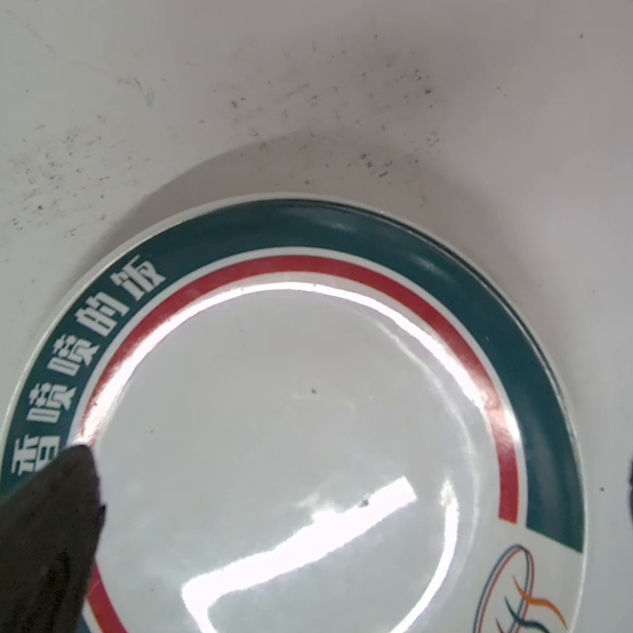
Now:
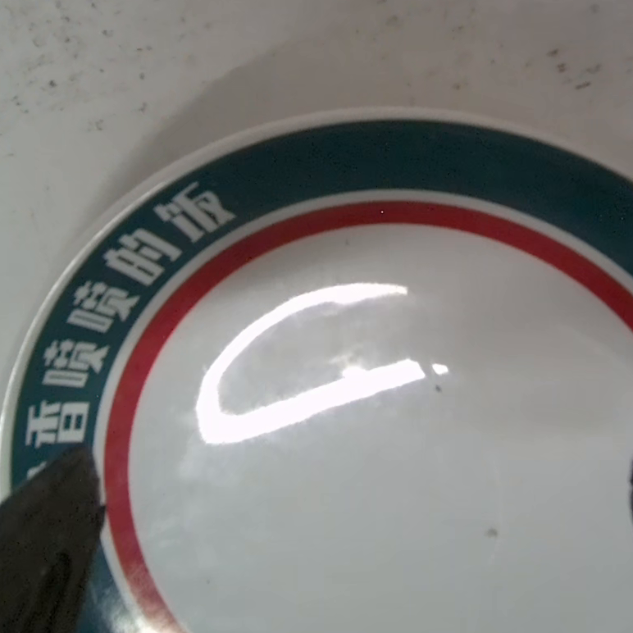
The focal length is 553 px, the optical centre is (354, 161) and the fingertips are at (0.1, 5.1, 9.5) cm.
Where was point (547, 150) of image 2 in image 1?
[371, 215]
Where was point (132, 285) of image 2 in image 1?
[94, 337]
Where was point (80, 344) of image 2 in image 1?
[56, 386]
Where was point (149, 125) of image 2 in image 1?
[105, 228]
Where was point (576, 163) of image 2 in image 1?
[391, 224]
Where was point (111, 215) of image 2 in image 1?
[80, 284]
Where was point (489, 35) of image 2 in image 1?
[323, 149]
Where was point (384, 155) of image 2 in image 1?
[268, 225]
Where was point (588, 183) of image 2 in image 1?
[401, 236]
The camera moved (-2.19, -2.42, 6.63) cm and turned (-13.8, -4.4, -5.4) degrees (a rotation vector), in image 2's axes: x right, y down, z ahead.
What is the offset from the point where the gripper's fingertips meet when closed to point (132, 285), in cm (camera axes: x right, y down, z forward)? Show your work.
In image 1: (94, 337)
Lens distortion: small
Without the rotation = (94, 337) rotated by (13.8, 4.4, 5.4) degrees = (145, 174)
Parallax in y = 174 - 285 = -111 px
Pixels from centre = 174 - 161 = 13 px
Depth = (focal length * move down - pixels from centre * move ahead) / parallax = (553 * (-2.42) - 13 * 6.63) / (-111) = (-1338.26 - 86.19) / (-111) = -1424.45 / (-111) = 12.8 cm
Right of the camera ≈ -5.2 cm
Down from the camera ≈ 2.7 cm
Offset = (right, down, depth) - fingertips = (-5.2, 2.7, 12.8) - (0.1, 5.1, 9.5) = (-5.3, -2.4, 3.3) cm
Would the fingertips close on that exact spot? no
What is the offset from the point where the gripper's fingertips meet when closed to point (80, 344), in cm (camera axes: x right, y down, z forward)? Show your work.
In image 1: (56, 386)
Lens distortion: small
Without the rotation = (56, 386) rotated by (13.8, 4.4, 5.4) degrees = (112, 213)
Parallax in y = 213 - 344 = -131 px
Pixels from centre = 213 - 161 = 52 px
Depth = (focal length * move down - pixels from centre * move ahead) / parallax = (553 * (-2.42) - 52 * 6.63) / (-131) = (-1338.26 - 344.76) / (-131) = -1683.02 / (-131) = 12.8 cm
Right of the camera ≈ -6.4 cm
Down from the camera ≈ 4.0 cm
Offset = (right, down, depth) - fingertips = (-6.4, 4.0, 12.8) - (0.1, 5.1, 9.5) = (-6.5, -1.1, 3.3) cm
Would the fingertips close on that exact spot? no
